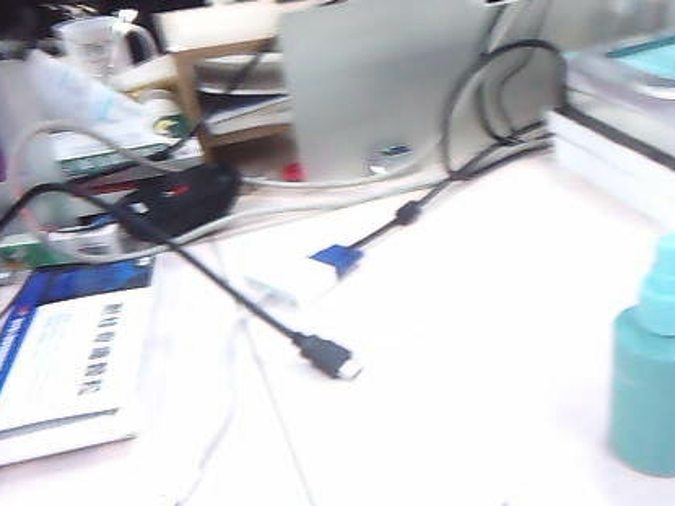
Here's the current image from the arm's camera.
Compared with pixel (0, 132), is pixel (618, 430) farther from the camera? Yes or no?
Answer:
No.
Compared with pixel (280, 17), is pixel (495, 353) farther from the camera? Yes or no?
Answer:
No.
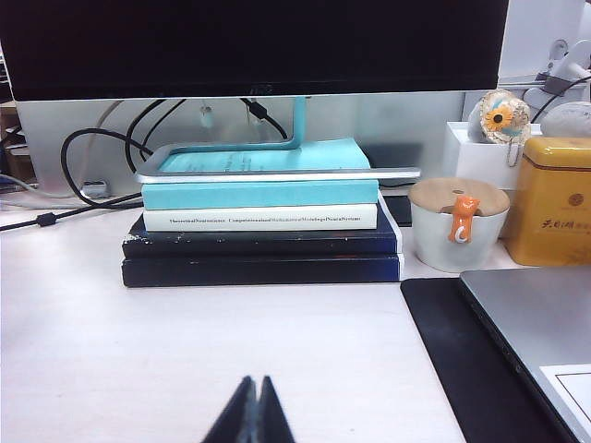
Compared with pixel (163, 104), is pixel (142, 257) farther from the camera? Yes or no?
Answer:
No.
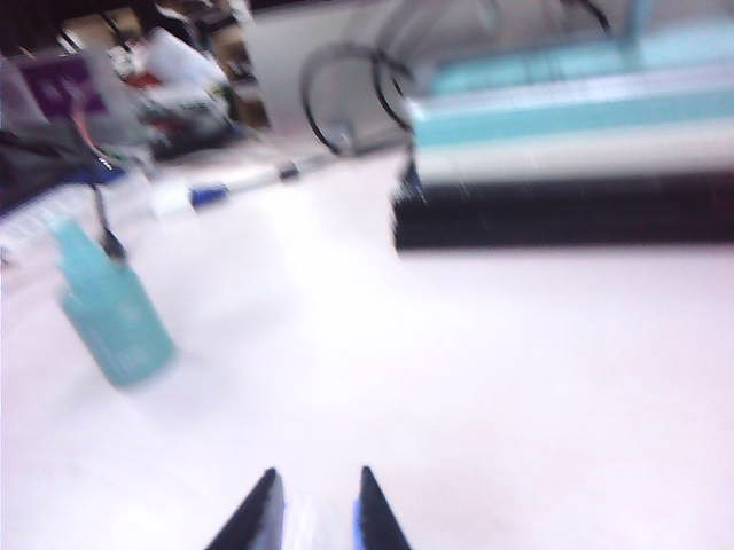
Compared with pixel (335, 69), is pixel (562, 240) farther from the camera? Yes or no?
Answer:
No.
